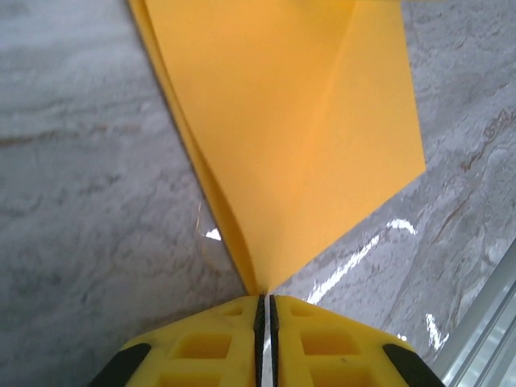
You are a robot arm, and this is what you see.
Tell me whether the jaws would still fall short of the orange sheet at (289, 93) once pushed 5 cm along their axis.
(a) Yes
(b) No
b
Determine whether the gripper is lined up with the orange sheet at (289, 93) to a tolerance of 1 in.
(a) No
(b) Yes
a
